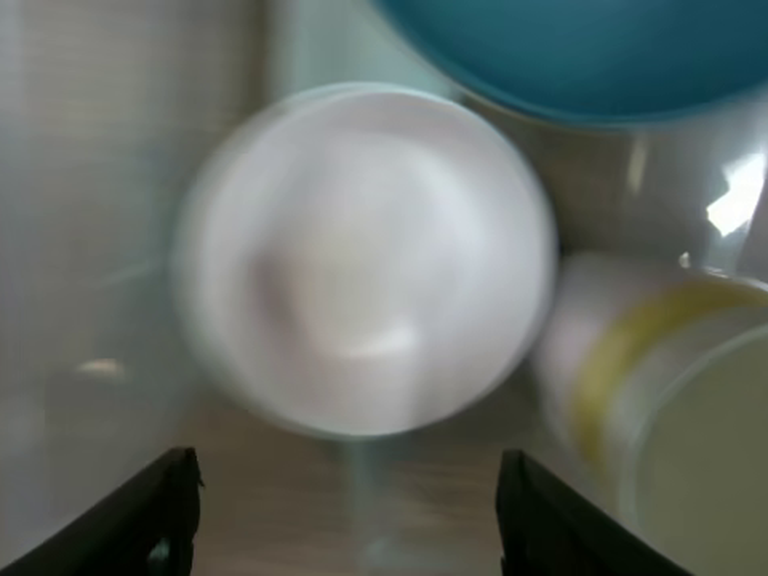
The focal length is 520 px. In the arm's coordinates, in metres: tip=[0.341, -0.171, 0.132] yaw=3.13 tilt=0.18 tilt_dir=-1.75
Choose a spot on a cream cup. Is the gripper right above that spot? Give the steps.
Cream cup: at (735, 418)
Where the gripper would land: (341, 293)
Gap right in the picture ~ 0.089 m
Gap up in the picture ~ -0.001 m
Picture right, in the arm's axes = (cos(yaw), sin(yaw)) = (cos(3.13), sin(3.13)) = (-1.000, 0.012)
Picture up, in the arm's axes = (-sin(yaw), cos(yaw)) = (-0.012, -1.000)
Move = gap right * picture right + gap up * picture up = 0.089 * (-1.000, 0.012) + (-0.001) * (-0.012, -1.000) = (-0.089, 0.002) m
Target = tip + move = (0.341, -0.171) + (-0.089, 0.002) = (0.252, -0.169) m
Distance to move = sqrt((-0.089)**2 + 0.002**2) = 0.089 m
Lined up (within 0.02 m)? 0.089 >= 0.02, so no
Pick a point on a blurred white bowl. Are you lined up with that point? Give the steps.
Blurred white bowl: at (367, 258)
Where the gripper would land: (341, 293)
Gap right in the picture ~ 0.010 m
Gap up in the picture ~ 0.014 m
Picture right, in the arm's axes = (cos(yaw), sin(yaw)) = (cos(3.13), sin(3.13)) = (-1.000, 0.012)
Picture up, in the arm's axes = (-sin(yaw), cos(yaw)) = (-0.012, -1.000)
Move = gap right * picture right + gap up * picture up = 0.010 * (-1.000, 0.012) + 0.014 * (-0.012, -1.000) = (-0.010, -0.014) m
Target = tip + move = (0.341, -0.171) + (-0.010, -0.014) = (0.331, -0.185) m
Distance to move = sqrt((-0.010)**2 + (-0.014)**2) = 0.017 m
Lined up (within 0.02 m)? 0.017 < 0.02, so yes
